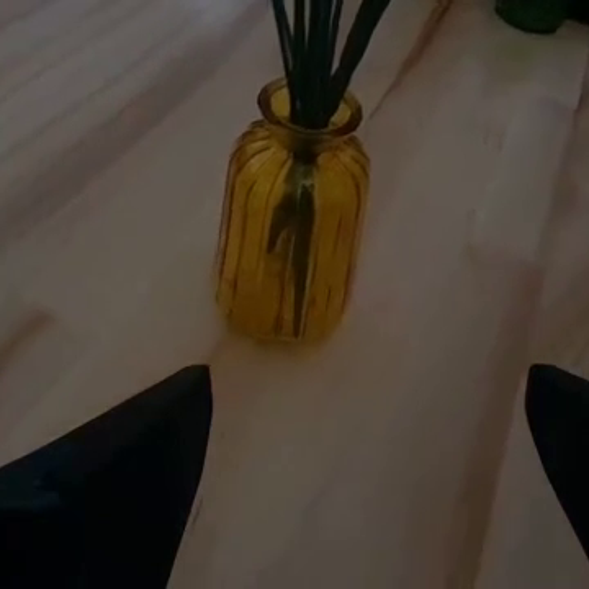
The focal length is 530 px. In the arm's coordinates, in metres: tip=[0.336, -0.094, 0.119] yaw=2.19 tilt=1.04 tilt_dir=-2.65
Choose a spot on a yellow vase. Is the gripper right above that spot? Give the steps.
Yellow vase: at (296, 174)
Going straight down, the gripper lands at: (281, 545)
Offset right in the image ≈ -0.014 m (as if seen from straight overhead; perspective puts the point's pixel right of the landing spot)
Offset up in the image ≈ 0.106 m
Image right, in the arm's axes = (cos(yaw), sin(yaw)) = (cos(2.19), sin(2.19)) = (-0.580, 0.814)
Image up, in the arm's axes = (-sin(yaw), cos(yaw)) = (-0.814, -0.580)
Move = offset right × image right + offset up × image up = -0.014 × (-0.580, 0.814) + 0.106 × (-0.814, -0.580) = (-0.078, -0.073) m
New position = tip + move = (0.336, -0.094) + (-0.078, -0.073) = (0.258, -0.167) m
Length of the move = √((-0.078)² + (-0.073)²) = 0.107 m
Lined up (within 0.02 m)? 0.107 ≥ 0.02, so no
